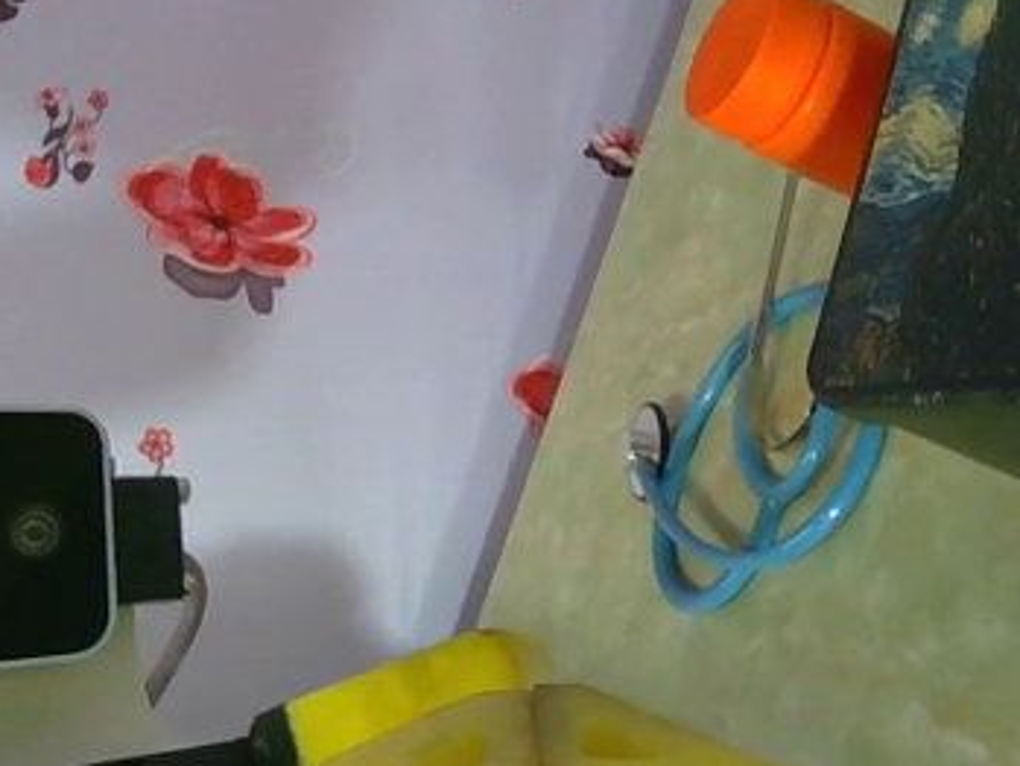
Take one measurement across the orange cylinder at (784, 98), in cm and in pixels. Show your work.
Real size ≈ 5.0 cm
Opposite edges: (758, 154), (832, 1)
Size in pixels = √((832 − 758)² + (154 − 1)²) = 170 px
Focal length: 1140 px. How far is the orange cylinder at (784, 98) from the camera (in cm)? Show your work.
Distance from the camera = focal length × real size / size in pixels = 1140 × 5.0 / 170 = 33.5 cm
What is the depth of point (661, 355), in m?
0.58
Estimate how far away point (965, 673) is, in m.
0.32
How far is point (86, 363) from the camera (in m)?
0.69
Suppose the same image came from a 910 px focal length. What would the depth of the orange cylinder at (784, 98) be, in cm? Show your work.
Distance from the camera = focal length × real size / size in pixels = 910 × 5.0 / 170 = 26.8 cm
